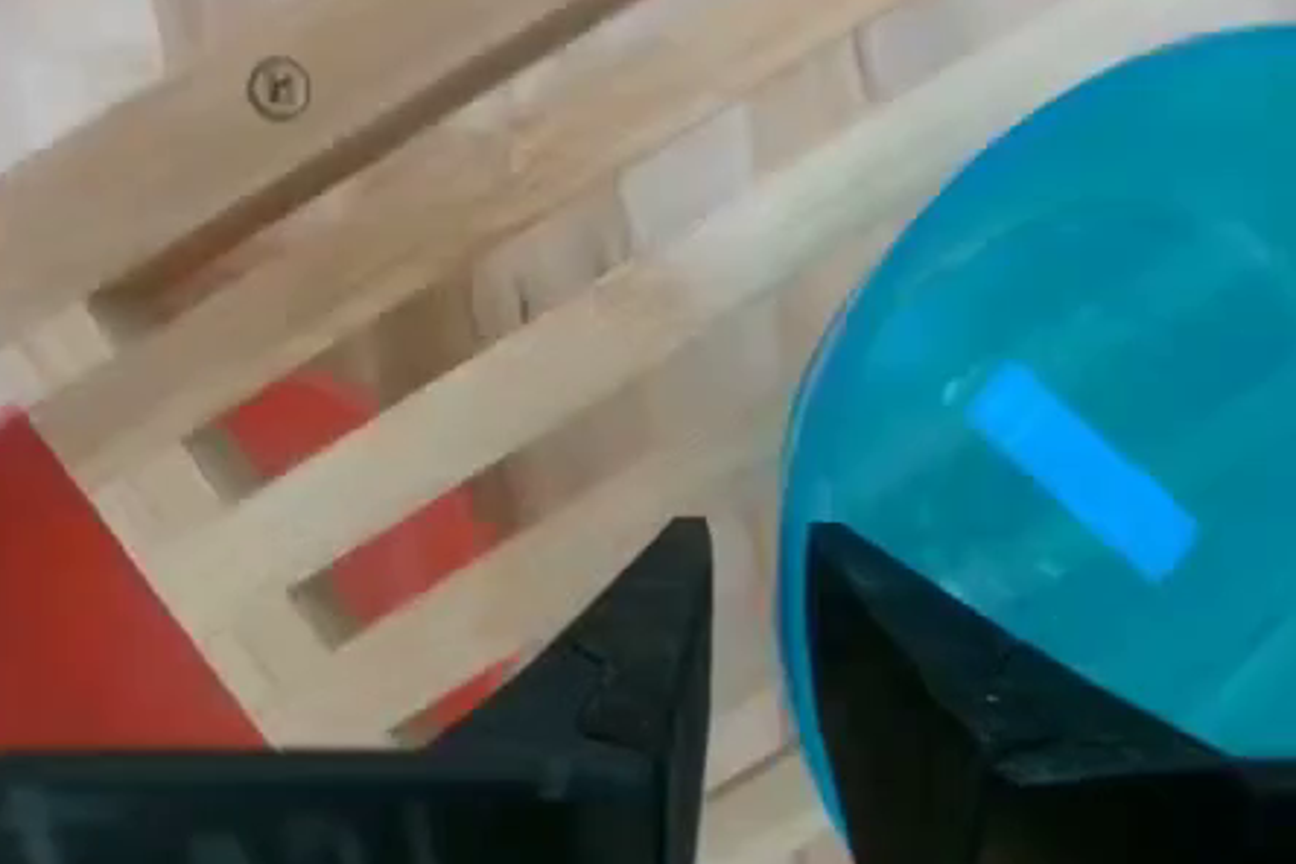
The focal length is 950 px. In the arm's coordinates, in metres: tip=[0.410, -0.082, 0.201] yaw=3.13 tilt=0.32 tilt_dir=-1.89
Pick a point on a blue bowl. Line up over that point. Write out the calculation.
Blue bowl: pixel (1195, 404)
Going straight down, the gripper lands at: (718, 508)
Error right in the image ≈ 0.066 m
Error up in the image ≈ 0.017 m
Image right, in the arm's axes = (cos(yaw), sin(yaw)) = (cos(3.13), sin(3.13)) = (-1.000, 0.012)
Image up, in the arm's axes = (-sin(yaw), cos(yaw)) = (-0.012, -1.000)
Move = error right · image right + error up · image up = 0.066 · (-1.000, 0.012) + 0.017 · (-0.012, -1.000) = (-0.066, -0.016) m
Goal = tip + move = (0.410, -0.082) + (-0.066, -0.016) = (0.344, -0.098) m
Length of the move = √((-0.066)² + (-0.016)²) = 0.068 m
Lined up already (within 0.02 m)? 0.068 ≥ 0.02, so no
